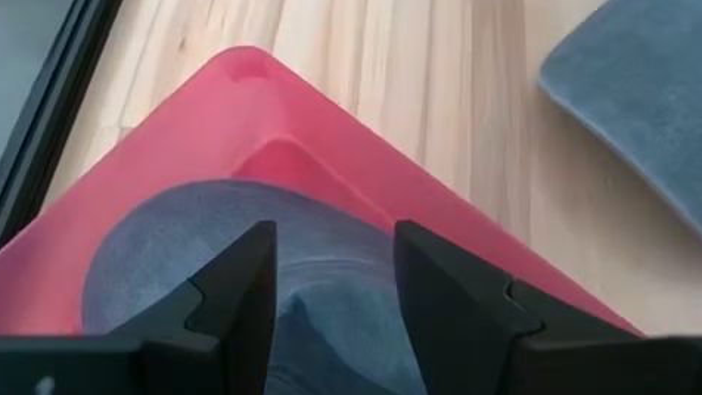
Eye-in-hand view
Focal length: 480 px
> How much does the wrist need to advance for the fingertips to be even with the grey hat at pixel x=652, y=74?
About 0.096 m.
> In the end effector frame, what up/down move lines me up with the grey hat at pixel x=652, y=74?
0.024 m up.
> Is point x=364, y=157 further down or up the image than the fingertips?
Up.
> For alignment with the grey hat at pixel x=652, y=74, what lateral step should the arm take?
0.134 m right.
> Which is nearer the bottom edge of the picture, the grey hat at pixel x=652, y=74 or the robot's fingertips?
The robot's fingertips.
